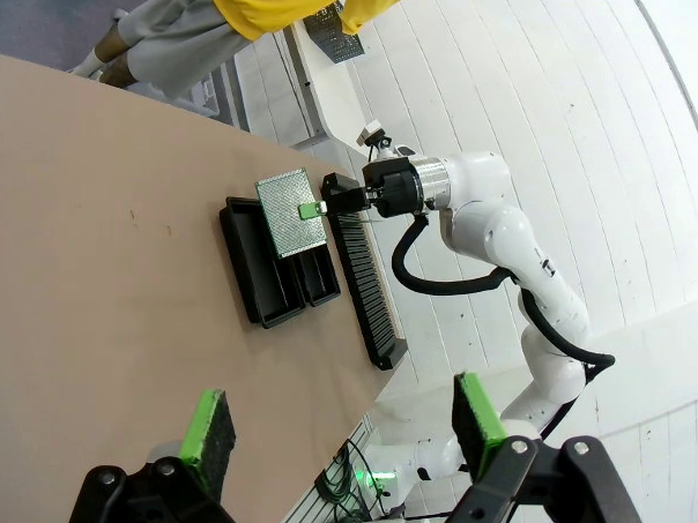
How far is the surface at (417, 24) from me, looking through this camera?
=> 6.7 feet
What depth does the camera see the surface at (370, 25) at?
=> 7.0 feet
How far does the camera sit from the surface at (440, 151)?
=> 6.7 feet
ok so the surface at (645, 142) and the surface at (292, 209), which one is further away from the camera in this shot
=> the surface at (645, 142)
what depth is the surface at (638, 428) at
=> 5.4 feet
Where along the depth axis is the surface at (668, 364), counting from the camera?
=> 5.3 feet
